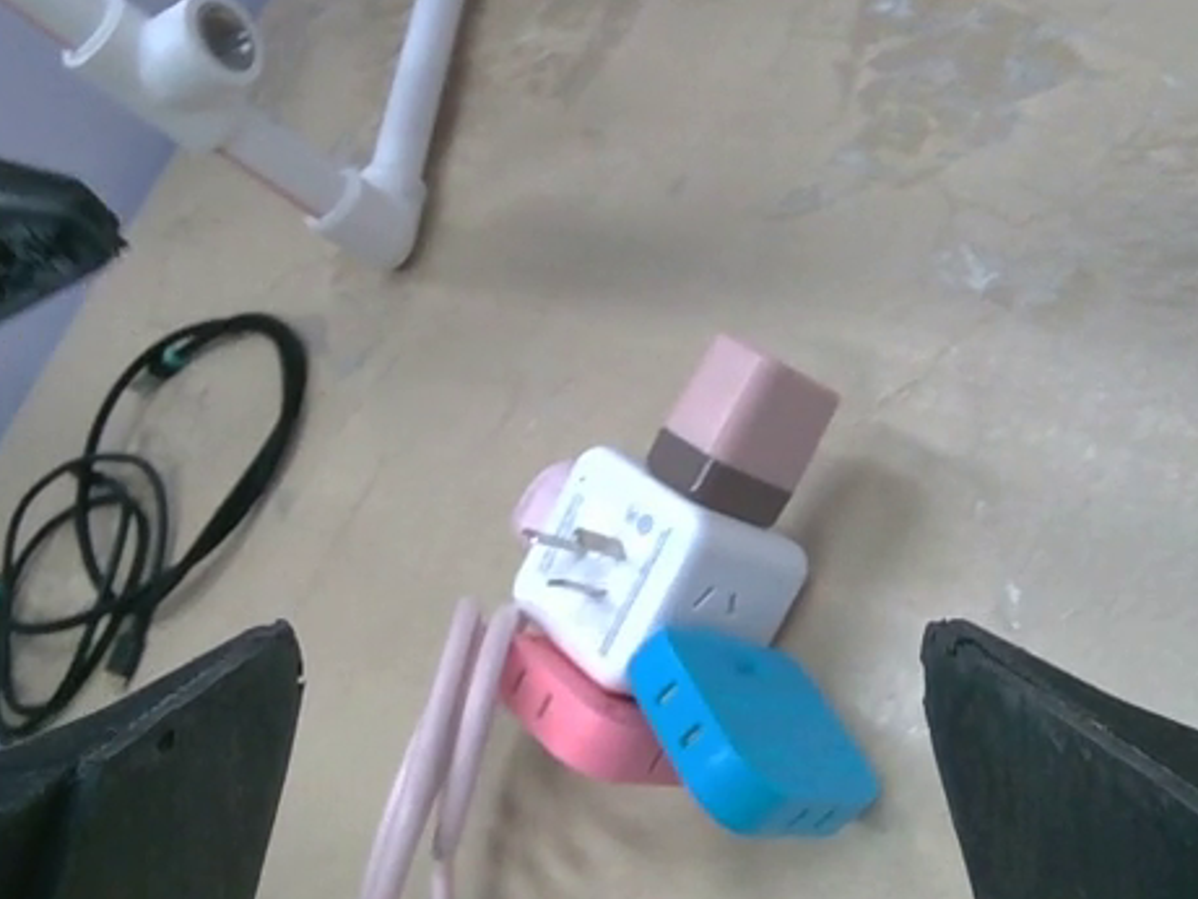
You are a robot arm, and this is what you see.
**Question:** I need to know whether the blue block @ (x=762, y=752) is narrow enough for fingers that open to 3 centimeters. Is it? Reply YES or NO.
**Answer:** NO.

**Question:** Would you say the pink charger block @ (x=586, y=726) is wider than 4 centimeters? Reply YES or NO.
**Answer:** NO.

